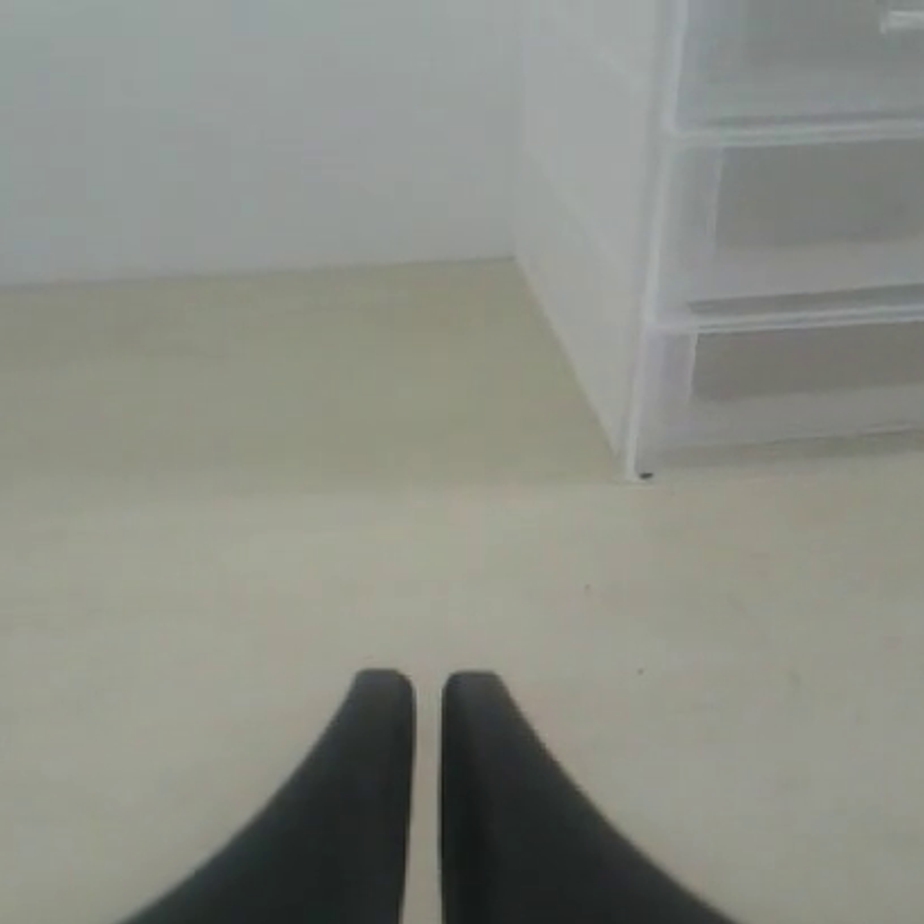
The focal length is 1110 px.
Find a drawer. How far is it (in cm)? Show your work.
Location: (893, 214)
Edge pixels: (914, 141), (919, 281)
Size in pixels = sqrt((919 - 914)^2 + (281 - 141)^2) = 140 px
True size: about 5.9 cm
Depth = focal length * true size / size in pixels = 1110 * 5.9 / 140 = 46.8 cm
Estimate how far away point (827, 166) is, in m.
0.431
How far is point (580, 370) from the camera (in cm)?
56.8
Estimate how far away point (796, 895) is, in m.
0.315
